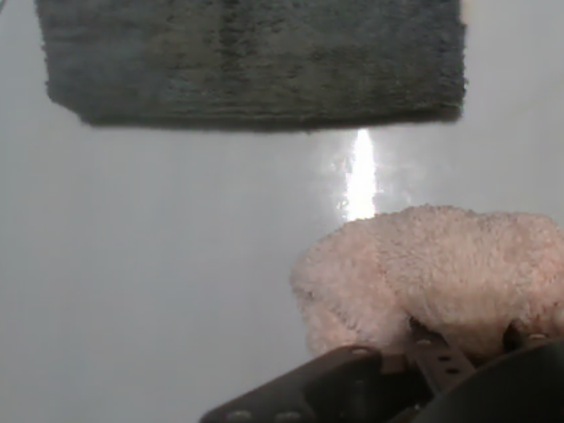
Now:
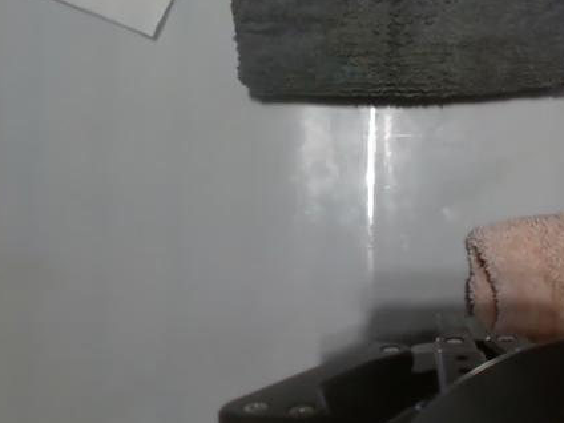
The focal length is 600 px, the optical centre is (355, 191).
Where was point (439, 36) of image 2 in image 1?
[287, 46]
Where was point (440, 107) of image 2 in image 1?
[307, 132]
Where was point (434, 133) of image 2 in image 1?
[299, 164]
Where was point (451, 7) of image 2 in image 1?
[300, 11]
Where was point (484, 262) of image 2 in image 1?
hidden
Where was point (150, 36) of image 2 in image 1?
out of view
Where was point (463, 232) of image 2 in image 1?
hidden
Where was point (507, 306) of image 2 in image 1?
hidden
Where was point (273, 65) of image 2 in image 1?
[86, 80]
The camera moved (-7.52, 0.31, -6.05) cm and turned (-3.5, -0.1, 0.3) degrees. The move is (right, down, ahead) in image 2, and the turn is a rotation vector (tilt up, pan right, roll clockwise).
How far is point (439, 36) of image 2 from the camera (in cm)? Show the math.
Same point in image 1: (287, 46)
Lens distortion: small
Corrected for the turn = (287, 46) rotated by (3.5, 0.1, -0.3) degrees = (286, 7)
Disparity in x = 286 − 439 = -153 px
Pixels from centre = 286 − 355 = -69 px
Depth = (focal length × move right − pixels from centre × move ahead) / disparity = (600 × (-7.52) − (-69) × (-6.05)) / (-153) = (-4512 − 417.45) / (-153) = -4929.45 / (-153) = 32.2 cm
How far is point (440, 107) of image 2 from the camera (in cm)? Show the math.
Same point in image 1: (307, 132)
Lens distortion: small
Corrected for the turn = (307, 132) rotated by (3.5, 0.1, -0.3) degrees = (307, 95)
Disparity in x = 307 − 440 = -133 px
Pixels from centre = 307 − 355 = -48 px
Depth = (focal length × move right − pixels from centre × move ahead) / disparity = (600 × (-7.52) − (-48) × (-6.05)) / (-133) = (-4512 − 290.4) / (-133) = -4802.4 / (-133) = 36.1 cm
